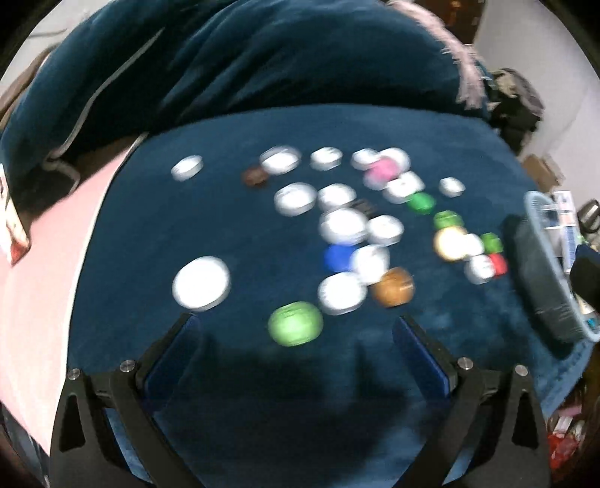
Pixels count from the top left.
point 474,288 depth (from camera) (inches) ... 7.5
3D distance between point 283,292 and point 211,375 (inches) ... 3.4
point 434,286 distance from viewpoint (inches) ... 7.5
